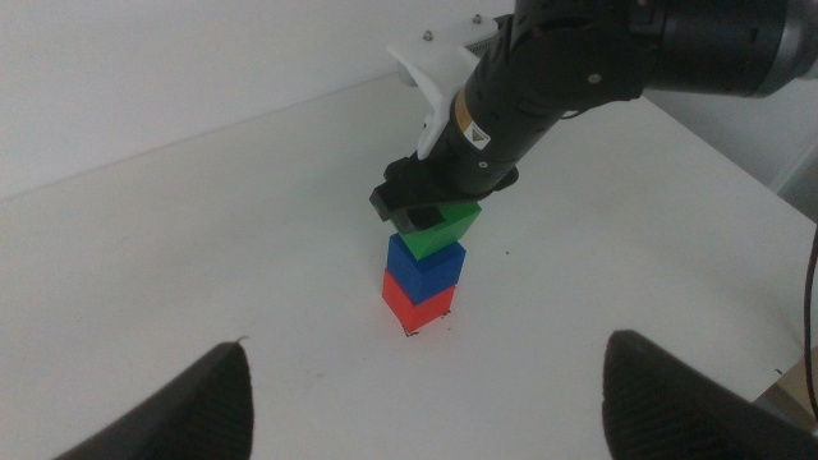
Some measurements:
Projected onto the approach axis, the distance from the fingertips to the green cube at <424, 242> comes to 13.1 inches.
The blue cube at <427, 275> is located 14.9 inches from the end effector's fingertips.
